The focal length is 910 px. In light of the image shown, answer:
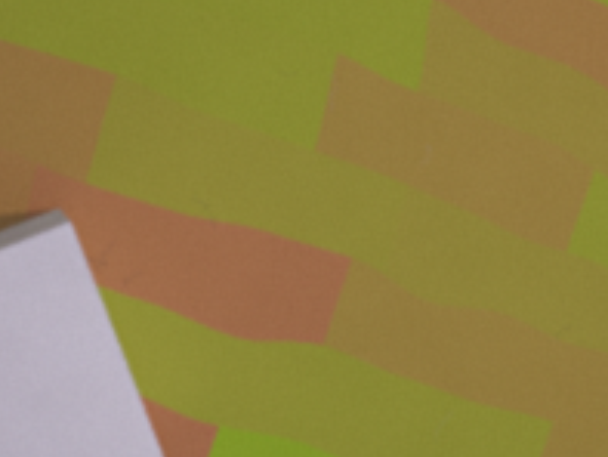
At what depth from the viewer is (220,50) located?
0.21m

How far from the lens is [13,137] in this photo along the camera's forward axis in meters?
0.19

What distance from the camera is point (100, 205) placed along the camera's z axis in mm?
200

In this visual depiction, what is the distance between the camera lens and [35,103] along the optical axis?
0.637ft
